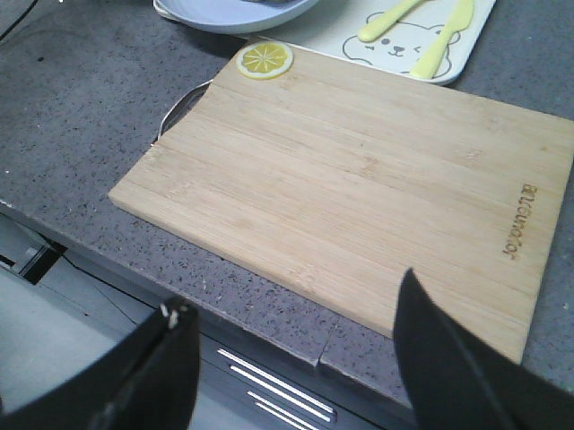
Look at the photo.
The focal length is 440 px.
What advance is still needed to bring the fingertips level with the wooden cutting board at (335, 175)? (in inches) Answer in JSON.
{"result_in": 10.0}
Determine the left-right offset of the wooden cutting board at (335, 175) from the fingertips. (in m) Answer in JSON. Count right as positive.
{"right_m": 0.038}
